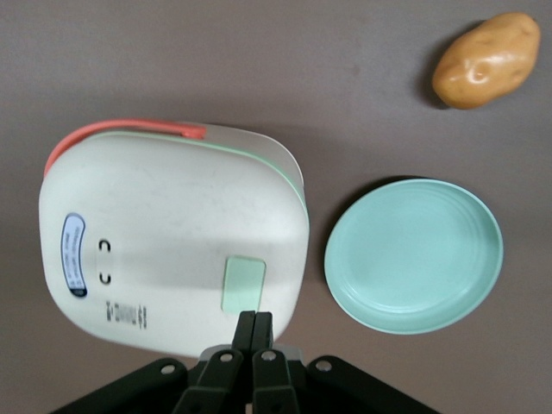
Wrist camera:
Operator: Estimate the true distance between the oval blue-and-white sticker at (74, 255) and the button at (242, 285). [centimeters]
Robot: 11
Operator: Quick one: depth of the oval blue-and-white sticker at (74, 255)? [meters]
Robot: 0.22
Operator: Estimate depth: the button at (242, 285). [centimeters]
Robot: 22
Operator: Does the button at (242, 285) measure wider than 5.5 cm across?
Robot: no
